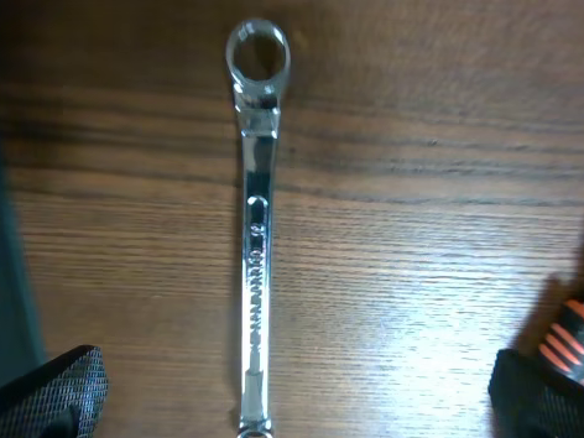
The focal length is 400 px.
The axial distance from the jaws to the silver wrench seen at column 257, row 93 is 48mm.
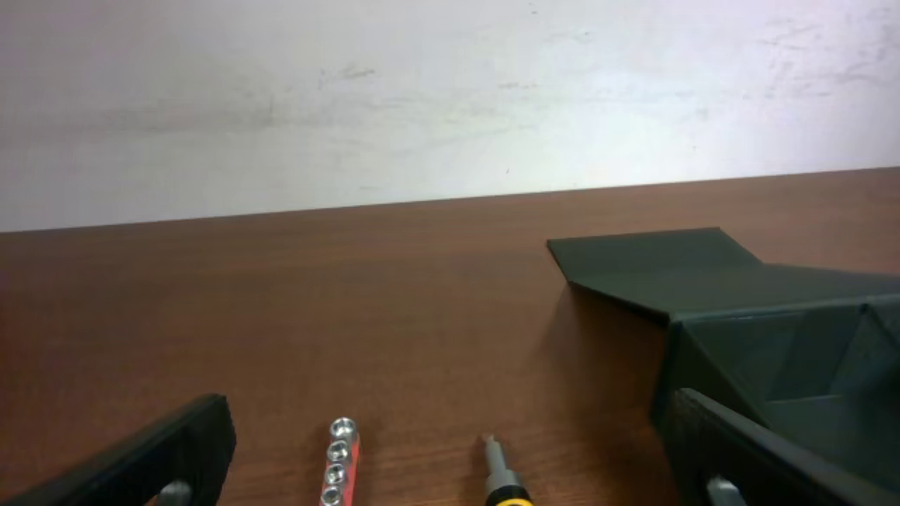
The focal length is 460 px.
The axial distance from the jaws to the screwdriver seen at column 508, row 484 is 91mm.
